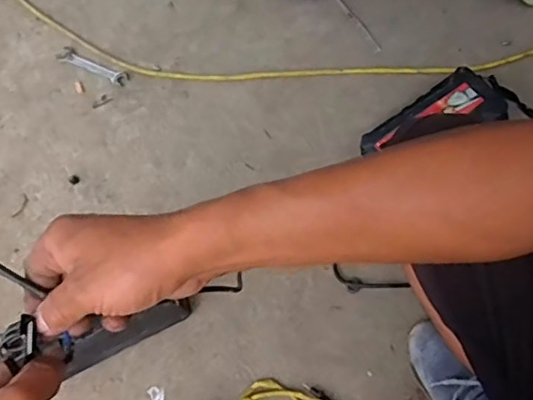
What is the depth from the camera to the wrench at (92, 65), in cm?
95.7
